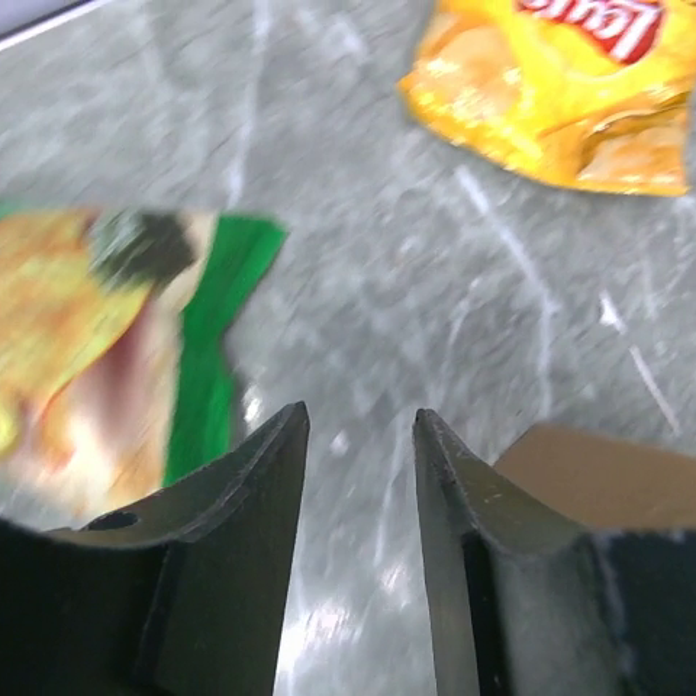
With the box located at (608, 485) as the reference, the green snack bag located at (76, 380) lies to the left in the picture.
The green snack bag located at (76, 380) is the target; the vertical direction the box located at (608, 485) needs to travel in the image is up.
